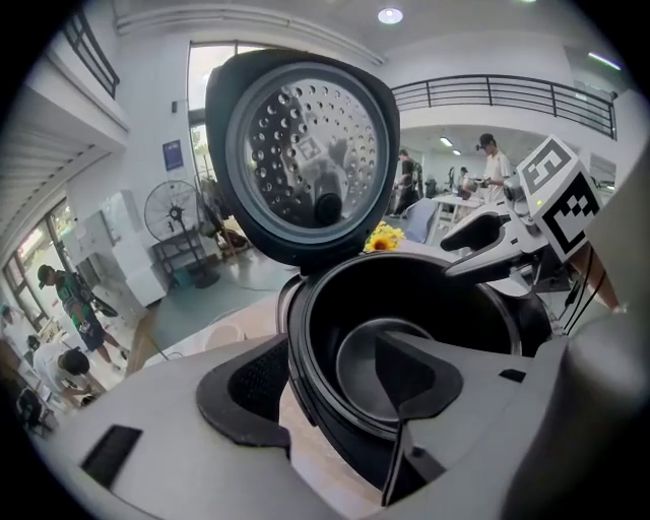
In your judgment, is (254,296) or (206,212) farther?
(206,212)

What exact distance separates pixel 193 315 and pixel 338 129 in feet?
6.655

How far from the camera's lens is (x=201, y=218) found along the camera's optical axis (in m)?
1.952

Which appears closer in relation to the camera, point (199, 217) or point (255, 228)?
point (255, 228)

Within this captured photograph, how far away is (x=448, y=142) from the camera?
11.302 ft

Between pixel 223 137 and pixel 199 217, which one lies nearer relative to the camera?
pixel 223 137

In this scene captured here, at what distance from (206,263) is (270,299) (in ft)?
8.407

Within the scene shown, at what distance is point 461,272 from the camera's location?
15.8 centimetres

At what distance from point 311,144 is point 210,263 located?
2.892 meters

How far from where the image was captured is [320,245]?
0.713 feet

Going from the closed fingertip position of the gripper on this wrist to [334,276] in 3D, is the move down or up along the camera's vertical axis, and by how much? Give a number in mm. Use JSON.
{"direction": "up", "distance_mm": 29}

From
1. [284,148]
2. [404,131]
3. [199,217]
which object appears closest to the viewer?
[284,148]

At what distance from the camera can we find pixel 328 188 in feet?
0.661

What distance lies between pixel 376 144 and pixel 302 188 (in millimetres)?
138

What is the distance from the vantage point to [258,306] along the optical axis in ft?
1.395

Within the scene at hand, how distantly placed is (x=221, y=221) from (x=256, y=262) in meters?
0.874

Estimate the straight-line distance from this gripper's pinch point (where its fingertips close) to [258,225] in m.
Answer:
0.134

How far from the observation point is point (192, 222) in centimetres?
188.1

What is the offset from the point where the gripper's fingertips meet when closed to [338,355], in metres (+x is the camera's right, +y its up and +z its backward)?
(0.006, -0.104, -0.114)

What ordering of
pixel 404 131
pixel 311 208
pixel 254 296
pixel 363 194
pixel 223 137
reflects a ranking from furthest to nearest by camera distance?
pixel 404 131
pixel 254 296
pixel 363 194
pixel 311 208
pixel 223 137

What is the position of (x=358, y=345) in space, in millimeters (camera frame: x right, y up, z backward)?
(48, -150, -240)

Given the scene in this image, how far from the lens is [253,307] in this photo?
1.387ft

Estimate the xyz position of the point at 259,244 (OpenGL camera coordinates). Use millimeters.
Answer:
(-83, 17, -170)

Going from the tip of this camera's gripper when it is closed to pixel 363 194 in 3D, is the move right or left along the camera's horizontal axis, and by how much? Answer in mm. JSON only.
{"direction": "right", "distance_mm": 46}

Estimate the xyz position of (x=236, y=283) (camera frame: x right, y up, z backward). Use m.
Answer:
(-1.197, -0.324, -1.772)

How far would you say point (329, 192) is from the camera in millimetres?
205
